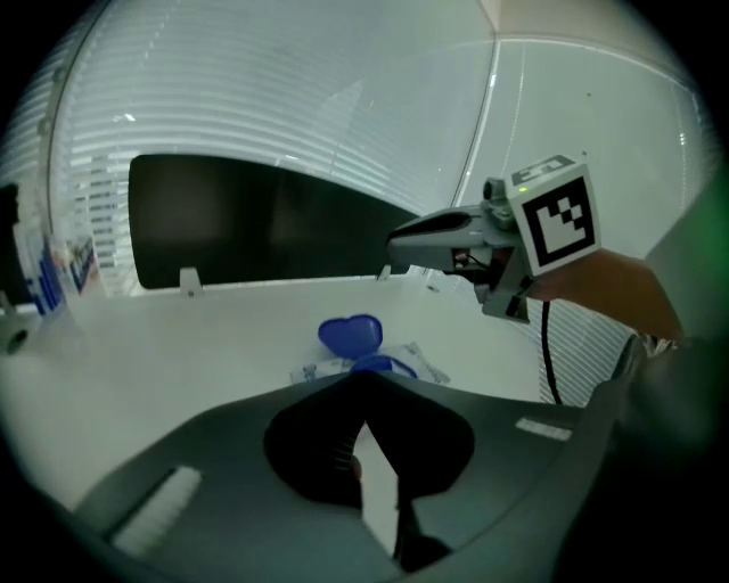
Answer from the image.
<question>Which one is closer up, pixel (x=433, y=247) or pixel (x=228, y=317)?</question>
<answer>pixel (x=433, y=247)</answer>
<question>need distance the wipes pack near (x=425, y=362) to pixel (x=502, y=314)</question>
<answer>~15.2 centimetres</answer>
